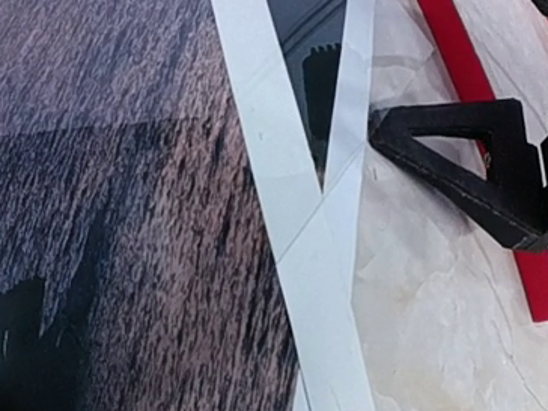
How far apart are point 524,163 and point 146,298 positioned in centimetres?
17.2

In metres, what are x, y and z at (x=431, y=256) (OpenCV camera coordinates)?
(0.063, 0.020, 0.207)

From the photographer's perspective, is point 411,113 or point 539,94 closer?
point 411,113

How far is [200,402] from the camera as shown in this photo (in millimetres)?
120

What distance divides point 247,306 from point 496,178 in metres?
0.13

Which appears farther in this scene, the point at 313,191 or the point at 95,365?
the point at 313,191

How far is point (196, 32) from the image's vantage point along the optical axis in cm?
15.9

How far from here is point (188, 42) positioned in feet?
0.51

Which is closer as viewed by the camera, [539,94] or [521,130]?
[521,130]

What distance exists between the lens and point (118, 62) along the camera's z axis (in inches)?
5.41

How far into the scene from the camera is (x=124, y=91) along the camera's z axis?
0.14 m

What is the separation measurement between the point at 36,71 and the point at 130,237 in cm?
4.8

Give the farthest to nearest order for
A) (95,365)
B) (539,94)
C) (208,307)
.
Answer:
(539,94)
(208,307)
(95,365)

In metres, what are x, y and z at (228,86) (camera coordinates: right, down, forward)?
(-0.014, -0.036, 0.160)

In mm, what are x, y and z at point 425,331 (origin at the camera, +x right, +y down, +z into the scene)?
(57, 47, 190)

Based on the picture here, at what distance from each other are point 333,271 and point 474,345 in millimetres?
91

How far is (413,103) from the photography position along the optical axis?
23.8 centimetres

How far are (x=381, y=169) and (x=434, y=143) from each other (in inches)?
1.67

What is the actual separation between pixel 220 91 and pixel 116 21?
37mm

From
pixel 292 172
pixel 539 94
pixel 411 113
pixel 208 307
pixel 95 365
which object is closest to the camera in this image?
pixel 95 365

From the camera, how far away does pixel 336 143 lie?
183mm

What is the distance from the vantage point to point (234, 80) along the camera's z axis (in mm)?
162

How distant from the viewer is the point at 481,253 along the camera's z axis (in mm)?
236
